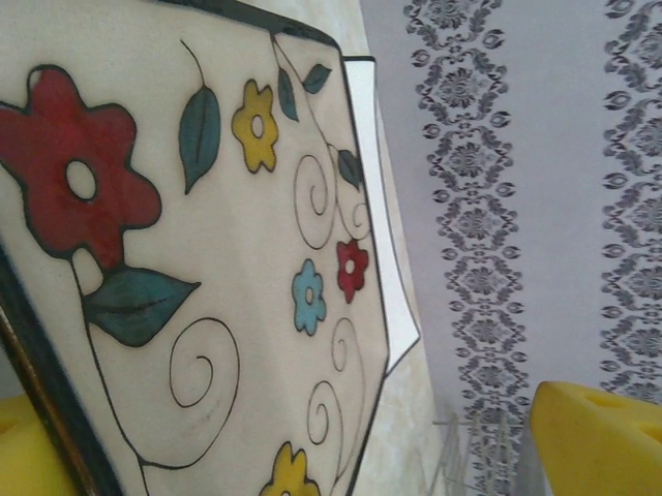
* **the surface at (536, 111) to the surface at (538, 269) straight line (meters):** 0.138
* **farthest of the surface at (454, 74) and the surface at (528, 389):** surface at (528, 389)
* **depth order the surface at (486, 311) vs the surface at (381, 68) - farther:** surface at (486, 311)
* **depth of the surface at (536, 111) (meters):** 0.309
